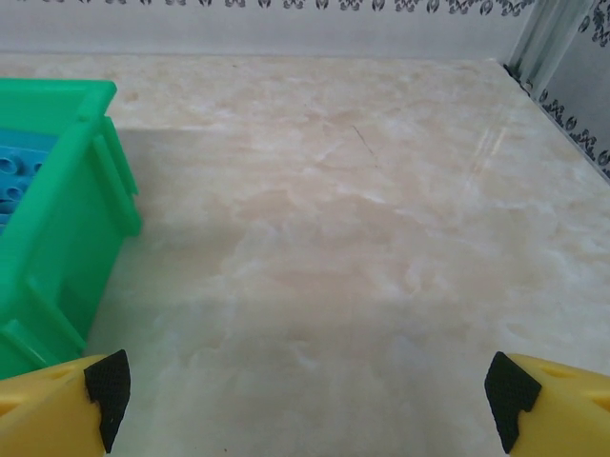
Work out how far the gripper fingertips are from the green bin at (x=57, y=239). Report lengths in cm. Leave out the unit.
11.1
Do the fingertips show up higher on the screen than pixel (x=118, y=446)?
yes
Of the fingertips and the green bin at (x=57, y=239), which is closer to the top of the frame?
the green bin at (x=57, y=239)
